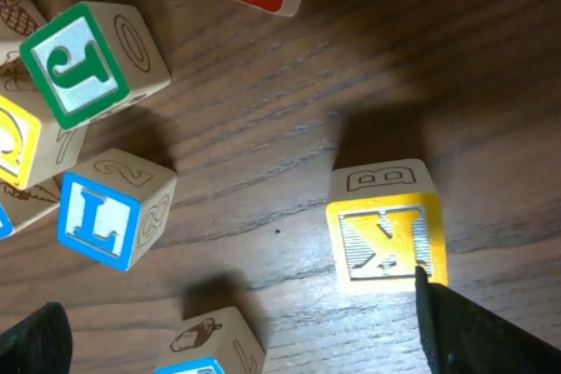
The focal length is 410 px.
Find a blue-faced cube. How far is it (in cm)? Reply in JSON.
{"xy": [211, 358], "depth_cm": 14.6}
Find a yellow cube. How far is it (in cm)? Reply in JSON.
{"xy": [386, 239], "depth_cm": 11.3}
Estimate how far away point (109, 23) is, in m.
0.122
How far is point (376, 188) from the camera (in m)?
0.115
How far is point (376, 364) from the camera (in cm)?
16.3
